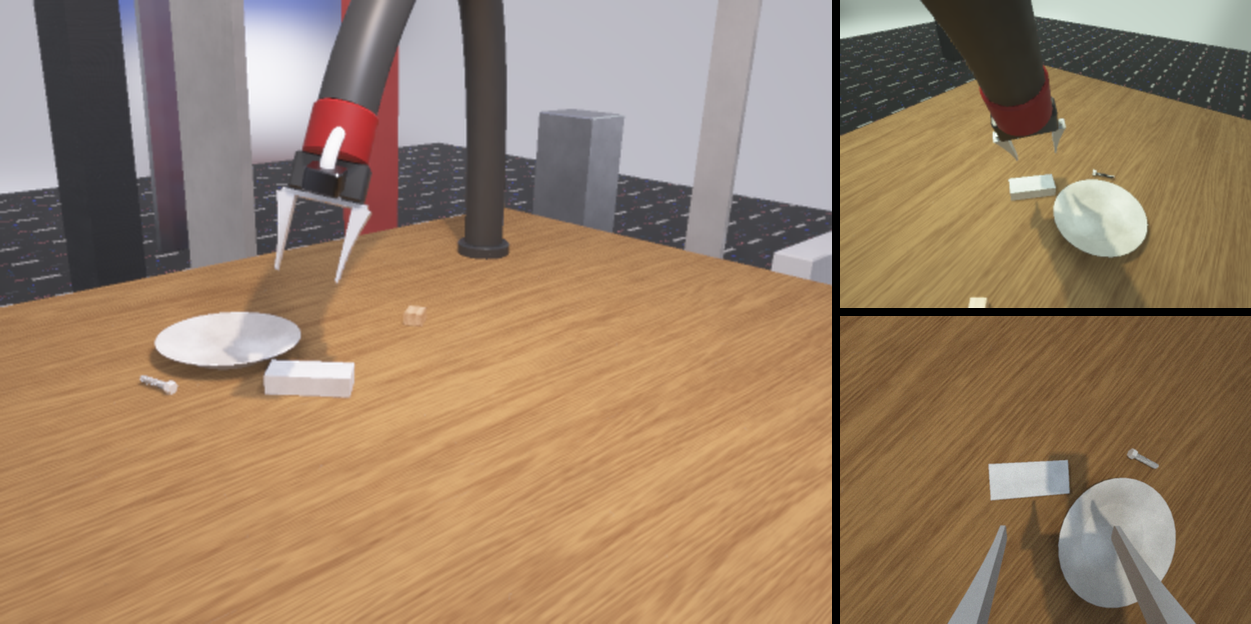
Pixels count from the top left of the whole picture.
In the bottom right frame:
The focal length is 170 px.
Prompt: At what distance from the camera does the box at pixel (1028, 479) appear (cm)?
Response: 19.6

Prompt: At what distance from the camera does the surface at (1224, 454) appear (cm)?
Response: 28.0

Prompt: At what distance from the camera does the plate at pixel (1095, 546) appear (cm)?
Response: 23.4

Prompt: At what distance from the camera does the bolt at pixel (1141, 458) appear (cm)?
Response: 24.0

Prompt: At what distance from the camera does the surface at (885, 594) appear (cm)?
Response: 19.1

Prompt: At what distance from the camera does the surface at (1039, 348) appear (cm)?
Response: 22.0

